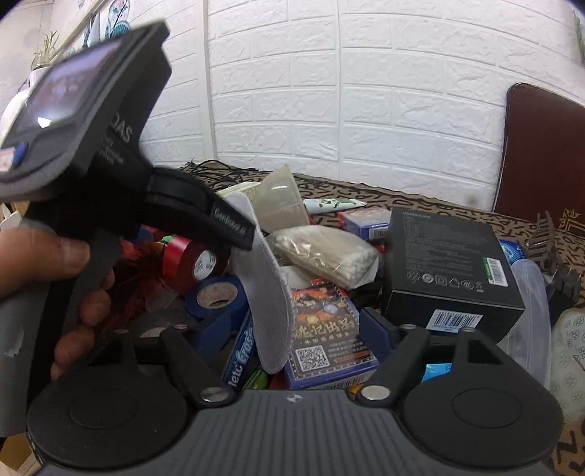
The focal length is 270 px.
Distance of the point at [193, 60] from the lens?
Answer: 52.0 cm
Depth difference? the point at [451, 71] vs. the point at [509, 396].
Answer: 29.3 cm
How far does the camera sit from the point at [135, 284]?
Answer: 20.4 cm
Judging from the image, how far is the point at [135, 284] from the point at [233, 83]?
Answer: 51.3 cm
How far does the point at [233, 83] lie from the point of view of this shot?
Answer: 52.1 cm
